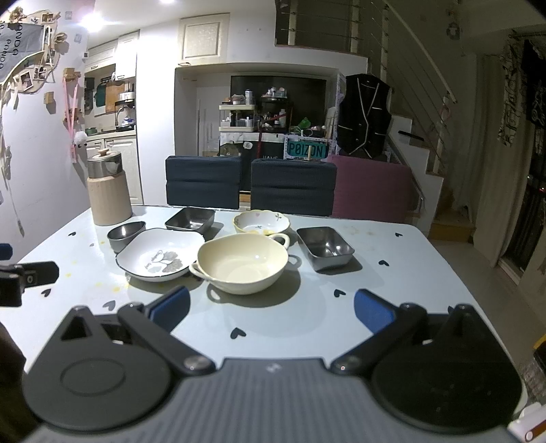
Q: camera to the teal sign at (x=306, y=149) distance pls
(in meters)
A: 2.16
Q: Is the distance from the camera to the cream bowl at (x=241, y=268) smaller than the distance from the camera to the spot at (x=325, y=110)?
A: Yes.
Q: Seen from the camera, which is farther off, the spot at (x=411, y=105) or the spot at (x=412, y=199)?
A: spot at (x=412, y=199)
Q: Compute the depth of the spot at (x=276, y=276) in camera coordinates. (in meters)
A: 0.46
Q: Depth estimate for the spot at (x=195, y=260), please. (in meters)
A: 0.51
Q: Find the depth of the spot at (x=344, y=324). (in meters)
A: 0.42
Q: the depth at the spot at (x=171, y=40) in meters?
A: 1.69
